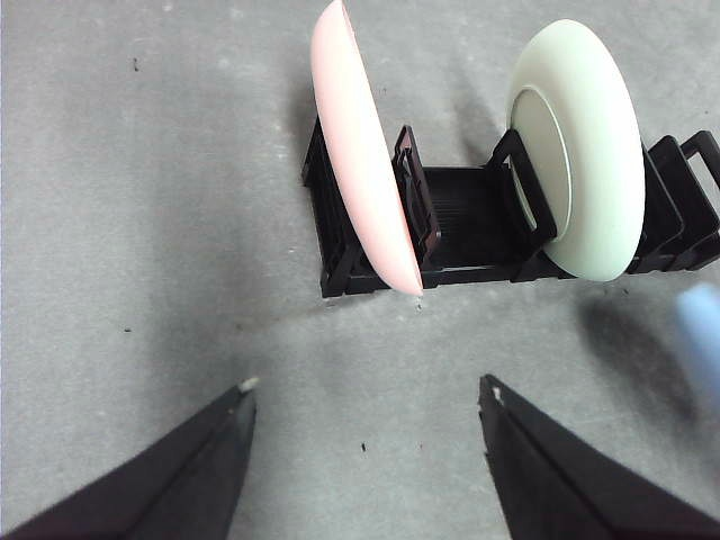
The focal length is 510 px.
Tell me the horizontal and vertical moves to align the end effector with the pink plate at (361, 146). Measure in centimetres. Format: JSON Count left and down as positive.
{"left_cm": 0.5, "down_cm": -3.8}

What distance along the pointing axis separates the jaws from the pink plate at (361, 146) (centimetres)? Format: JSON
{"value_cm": 17.2}

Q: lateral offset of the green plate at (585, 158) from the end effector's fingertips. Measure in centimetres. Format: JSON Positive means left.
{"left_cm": -13.6}

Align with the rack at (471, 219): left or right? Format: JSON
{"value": "right"}

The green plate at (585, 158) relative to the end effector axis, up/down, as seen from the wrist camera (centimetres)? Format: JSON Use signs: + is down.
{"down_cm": -2.4}

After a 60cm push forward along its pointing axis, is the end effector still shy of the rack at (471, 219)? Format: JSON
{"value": false}

